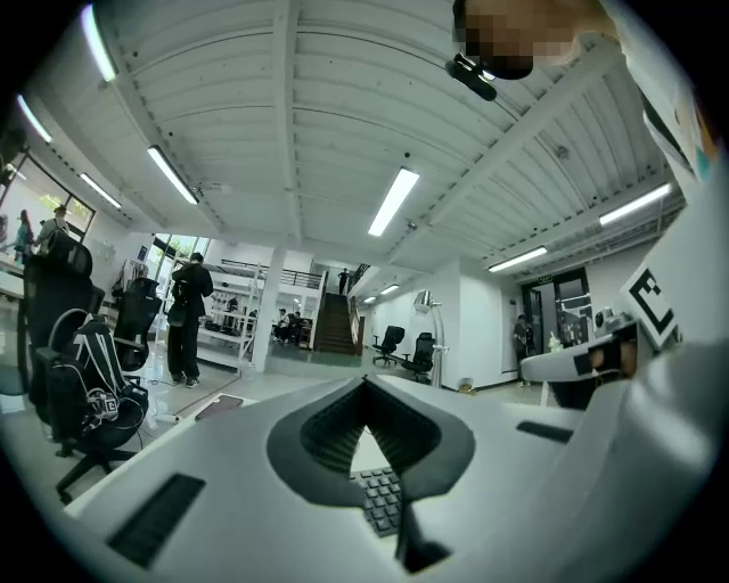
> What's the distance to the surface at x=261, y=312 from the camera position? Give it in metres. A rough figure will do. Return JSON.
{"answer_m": 3.1}
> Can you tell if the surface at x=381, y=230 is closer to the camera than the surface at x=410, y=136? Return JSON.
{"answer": false}
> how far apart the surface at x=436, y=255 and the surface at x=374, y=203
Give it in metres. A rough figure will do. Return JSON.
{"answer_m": 2.1}
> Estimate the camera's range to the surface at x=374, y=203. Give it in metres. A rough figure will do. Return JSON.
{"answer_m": 2.5}
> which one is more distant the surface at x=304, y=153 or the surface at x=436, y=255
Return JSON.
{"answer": "surface at x=436, y=255"}
